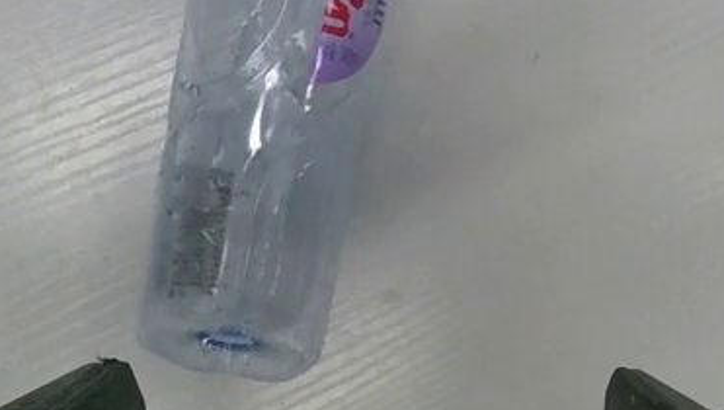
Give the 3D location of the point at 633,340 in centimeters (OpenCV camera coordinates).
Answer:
(9.9, 4.9, 30.0)

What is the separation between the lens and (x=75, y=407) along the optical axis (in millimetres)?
120

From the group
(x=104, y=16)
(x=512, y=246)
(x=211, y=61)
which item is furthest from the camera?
(x=512, y=246)

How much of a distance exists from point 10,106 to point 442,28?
0.137 meters

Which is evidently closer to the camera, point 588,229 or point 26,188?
point 26,188

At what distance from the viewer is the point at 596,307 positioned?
0.975 ft

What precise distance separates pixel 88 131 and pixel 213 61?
6.4cm

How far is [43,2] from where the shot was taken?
26.4 centimetres

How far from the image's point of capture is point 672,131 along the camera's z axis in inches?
11.57

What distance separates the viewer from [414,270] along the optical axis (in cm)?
28.8

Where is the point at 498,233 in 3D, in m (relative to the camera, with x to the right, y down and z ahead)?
(0.047, 0.010, 0.290)

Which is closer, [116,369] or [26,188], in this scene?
[116,369]

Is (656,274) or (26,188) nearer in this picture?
(26,188)

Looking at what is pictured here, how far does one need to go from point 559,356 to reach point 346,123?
12.1cm

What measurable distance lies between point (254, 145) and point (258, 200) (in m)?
0.016

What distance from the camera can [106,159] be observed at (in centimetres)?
27.1

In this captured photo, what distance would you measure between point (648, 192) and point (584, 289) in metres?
0.041

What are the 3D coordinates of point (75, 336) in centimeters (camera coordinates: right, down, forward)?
(-9.3, 4.3, 27.6)

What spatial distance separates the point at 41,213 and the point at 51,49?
50 mm

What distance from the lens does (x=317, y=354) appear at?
0.277 metres

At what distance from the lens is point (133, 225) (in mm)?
275

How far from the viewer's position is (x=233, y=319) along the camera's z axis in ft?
0.810

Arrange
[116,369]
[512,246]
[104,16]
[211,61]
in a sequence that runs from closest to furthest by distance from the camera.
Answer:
[116,369] → [211,61] → [104,16] → [512,246]
